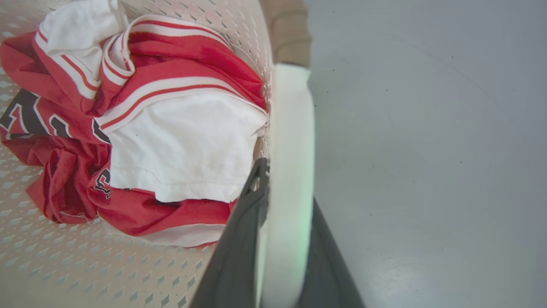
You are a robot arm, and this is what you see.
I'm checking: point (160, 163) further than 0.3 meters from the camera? Nope.
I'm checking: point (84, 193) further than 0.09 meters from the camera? Yep.
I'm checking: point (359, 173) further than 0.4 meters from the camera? Nope.
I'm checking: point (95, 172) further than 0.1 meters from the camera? Yep.
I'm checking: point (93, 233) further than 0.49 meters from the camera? Nope.
